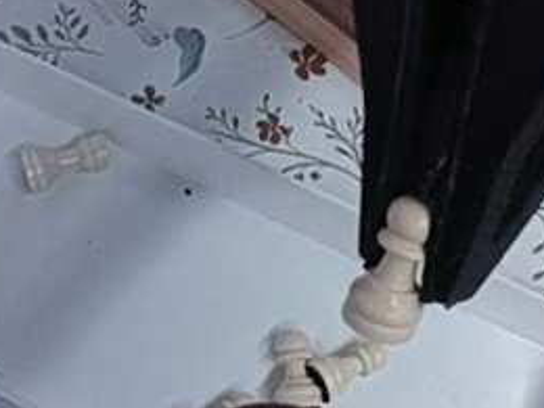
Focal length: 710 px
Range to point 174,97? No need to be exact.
28 cm.
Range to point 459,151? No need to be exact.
12 cm.
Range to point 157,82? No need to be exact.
28 cm.
